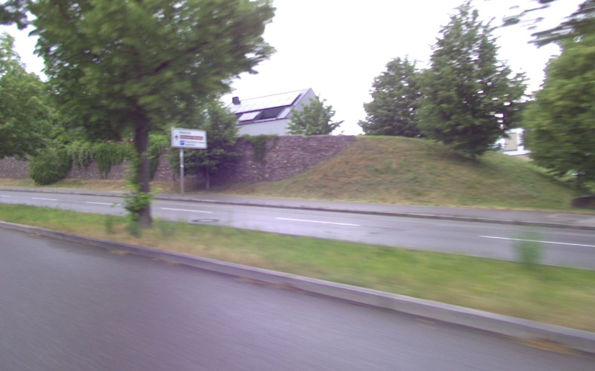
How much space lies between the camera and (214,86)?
7723mm

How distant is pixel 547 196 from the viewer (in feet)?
69.2

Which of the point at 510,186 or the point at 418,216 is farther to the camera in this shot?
the point at 510,186

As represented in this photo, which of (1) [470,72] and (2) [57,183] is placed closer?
(1) [470,72]

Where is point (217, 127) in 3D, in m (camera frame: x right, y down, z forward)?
(-5.03, -3.56, 26.63)

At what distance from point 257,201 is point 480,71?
1333cm

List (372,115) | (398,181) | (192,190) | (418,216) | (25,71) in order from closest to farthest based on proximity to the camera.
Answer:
(418,216), (25,71), (398,181), (192,190), (372,115)

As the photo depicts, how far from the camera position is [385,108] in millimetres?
30631

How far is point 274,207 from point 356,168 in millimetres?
6845

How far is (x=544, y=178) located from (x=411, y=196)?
1160 cm

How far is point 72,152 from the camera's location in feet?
123

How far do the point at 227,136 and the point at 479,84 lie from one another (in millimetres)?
14085

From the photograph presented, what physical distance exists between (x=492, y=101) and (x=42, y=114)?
67.6ft

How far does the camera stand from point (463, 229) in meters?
11.3

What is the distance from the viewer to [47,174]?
38096 mm

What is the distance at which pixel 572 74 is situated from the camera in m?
15.8

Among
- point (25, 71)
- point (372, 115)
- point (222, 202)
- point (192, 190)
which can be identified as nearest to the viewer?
point (25, 71)

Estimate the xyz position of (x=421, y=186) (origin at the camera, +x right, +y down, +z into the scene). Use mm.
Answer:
(5923, 24, 21018)

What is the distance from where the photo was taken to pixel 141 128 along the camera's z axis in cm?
969

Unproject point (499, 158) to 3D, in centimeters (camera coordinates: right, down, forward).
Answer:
(1309, -175, 2873)

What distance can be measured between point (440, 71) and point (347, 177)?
767 centimetres

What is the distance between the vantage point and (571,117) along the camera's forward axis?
15.4 meters

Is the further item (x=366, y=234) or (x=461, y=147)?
(x=461, y=147)
